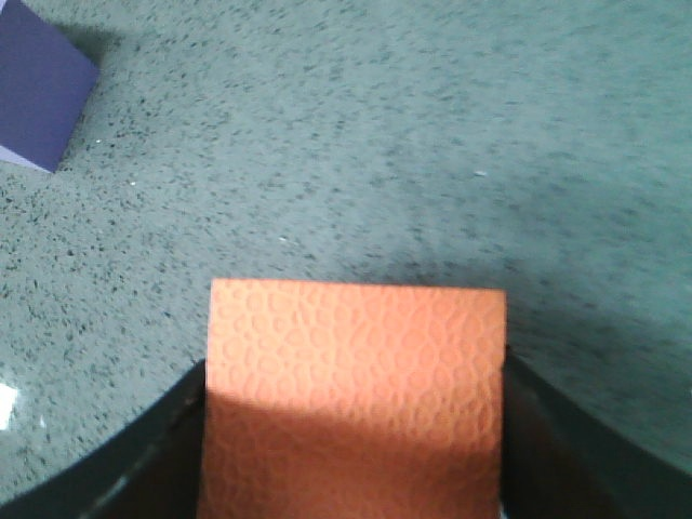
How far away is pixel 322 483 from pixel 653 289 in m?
0.157

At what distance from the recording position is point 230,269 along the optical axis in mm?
232

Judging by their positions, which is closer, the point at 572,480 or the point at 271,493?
the point at 572,480

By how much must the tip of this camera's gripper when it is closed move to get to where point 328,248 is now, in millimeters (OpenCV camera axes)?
(-9, -31, 109)

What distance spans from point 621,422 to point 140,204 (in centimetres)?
21.6

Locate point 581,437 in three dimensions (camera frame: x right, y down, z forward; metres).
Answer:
(0.035, 0.028, 0.078)

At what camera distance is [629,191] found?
8.10 inches

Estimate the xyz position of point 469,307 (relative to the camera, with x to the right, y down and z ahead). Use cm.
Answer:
(2.3, 1.1, 9.6)

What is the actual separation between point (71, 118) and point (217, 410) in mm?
220

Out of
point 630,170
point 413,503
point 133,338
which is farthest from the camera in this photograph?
point 133,338

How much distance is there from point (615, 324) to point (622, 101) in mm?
91

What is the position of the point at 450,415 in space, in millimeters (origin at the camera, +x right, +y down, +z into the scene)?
(19, 30, 94)

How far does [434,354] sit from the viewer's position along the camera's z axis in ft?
0.312

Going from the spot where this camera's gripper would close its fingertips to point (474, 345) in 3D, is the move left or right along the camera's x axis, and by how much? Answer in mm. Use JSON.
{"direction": "right", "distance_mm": 21}

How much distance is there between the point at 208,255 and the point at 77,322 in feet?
0.217

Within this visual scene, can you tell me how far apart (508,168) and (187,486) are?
6.91 inches

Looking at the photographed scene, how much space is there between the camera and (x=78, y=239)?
25.1 centimetres

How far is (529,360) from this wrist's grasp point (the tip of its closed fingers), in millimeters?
104

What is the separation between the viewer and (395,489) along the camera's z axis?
92 millimetres

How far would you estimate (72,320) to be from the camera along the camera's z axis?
0.240m

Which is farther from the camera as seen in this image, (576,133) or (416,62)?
(416,62)

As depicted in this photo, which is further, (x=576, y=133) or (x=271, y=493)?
(x=576, y=133)

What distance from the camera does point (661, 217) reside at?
0.659 feet

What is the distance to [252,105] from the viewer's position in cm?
25.2

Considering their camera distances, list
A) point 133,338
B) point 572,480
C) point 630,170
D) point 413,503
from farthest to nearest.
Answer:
point 133,338, point 630,170, point 413,503, point 572,480

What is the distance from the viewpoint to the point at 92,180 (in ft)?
0.845

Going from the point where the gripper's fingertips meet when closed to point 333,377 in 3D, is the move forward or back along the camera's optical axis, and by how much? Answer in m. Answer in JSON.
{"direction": "back", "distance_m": 0.022}
